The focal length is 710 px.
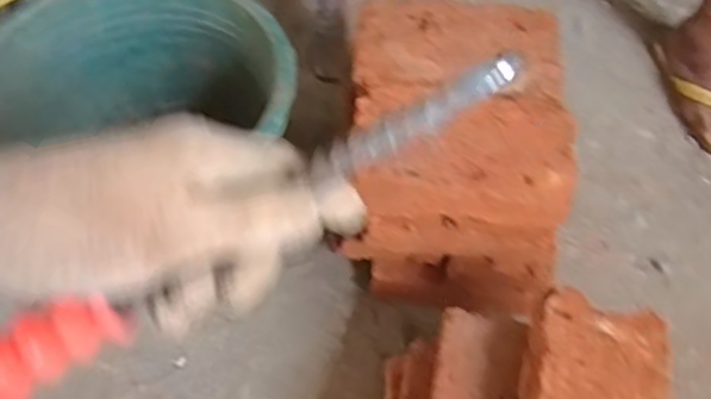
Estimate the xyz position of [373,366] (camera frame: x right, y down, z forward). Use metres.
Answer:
(0.020, 0.171, 0.763)

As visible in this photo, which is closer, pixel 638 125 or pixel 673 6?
pixel 638 125

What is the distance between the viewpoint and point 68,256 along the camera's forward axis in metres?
0.28

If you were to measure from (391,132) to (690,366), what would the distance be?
0.59 m

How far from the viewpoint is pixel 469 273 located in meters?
0.74

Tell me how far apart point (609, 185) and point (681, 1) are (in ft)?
1.16

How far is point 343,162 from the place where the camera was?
329 mm

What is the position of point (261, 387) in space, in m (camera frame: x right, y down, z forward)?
(-0.094, 0.186, 0.740)

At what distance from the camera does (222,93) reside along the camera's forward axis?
2.631 feet

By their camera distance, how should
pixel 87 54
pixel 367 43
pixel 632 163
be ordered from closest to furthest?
1. pixel 367 43
2. pixel 87 54
3. pixel 632 163

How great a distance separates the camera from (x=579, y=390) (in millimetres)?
551

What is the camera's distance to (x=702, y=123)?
900mm

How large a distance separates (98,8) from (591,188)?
611 millimetres

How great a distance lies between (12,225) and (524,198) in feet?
1.39

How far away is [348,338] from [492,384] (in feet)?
0.69

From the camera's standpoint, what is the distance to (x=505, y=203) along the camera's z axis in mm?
602

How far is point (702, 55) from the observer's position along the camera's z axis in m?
0.89

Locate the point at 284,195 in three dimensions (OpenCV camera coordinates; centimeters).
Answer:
(-3.2, -0.2, 32.0)

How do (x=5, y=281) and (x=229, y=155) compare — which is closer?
(x=5, y=281)

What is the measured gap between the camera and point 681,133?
2.995 ft

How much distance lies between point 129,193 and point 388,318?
54.3cm

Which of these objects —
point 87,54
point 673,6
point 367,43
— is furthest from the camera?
point 673,6
